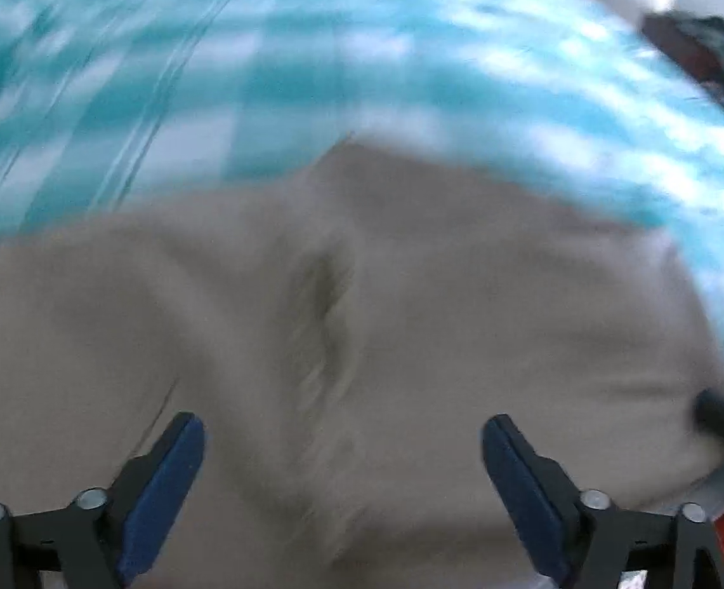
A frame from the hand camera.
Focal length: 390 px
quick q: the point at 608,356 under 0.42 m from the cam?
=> yep
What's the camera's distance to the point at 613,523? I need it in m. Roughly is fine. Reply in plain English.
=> The camera is separated from the point at 613,523 by 0.06 m.
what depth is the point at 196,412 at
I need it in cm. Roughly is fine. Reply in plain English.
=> The estimated depth of the point at 196,412 from the camera is 15 cm.
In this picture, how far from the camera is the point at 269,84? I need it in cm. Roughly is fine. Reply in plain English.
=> The estimated depth of the point at 269,84 from the camera is 33 cm.
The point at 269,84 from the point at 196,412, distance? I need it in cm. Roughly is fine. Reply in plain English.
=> The point at 269,84 and the point at 196,412 are 31 cm apart.
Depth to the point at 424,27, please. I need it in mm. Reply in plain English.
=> Measured from the camera, the point at 424,27 is 439 mm away.
